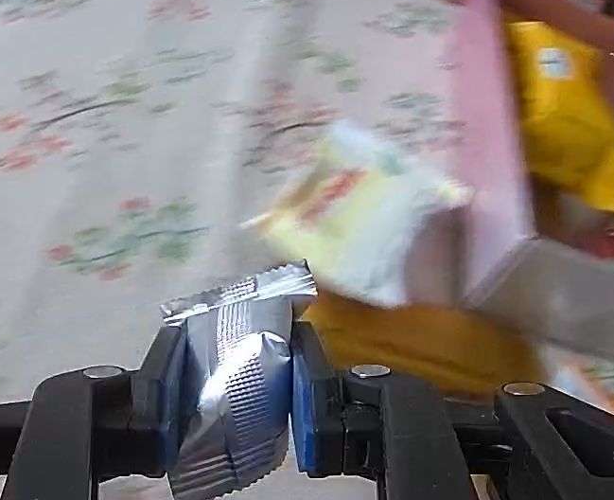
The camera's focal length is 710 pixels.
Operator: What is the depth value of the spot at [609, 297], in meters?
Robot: 0.242 m
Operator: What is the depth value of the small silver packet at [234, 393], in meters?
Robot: 0.120 m
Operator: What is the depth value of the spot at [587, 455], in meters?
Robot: 0.087 m
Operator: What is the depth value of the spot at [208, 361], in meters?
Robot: 0.125 m
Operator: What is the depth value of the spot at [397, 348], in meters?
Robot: 0.233 m
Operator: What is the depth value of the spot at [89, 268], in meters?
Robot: 0.227 m
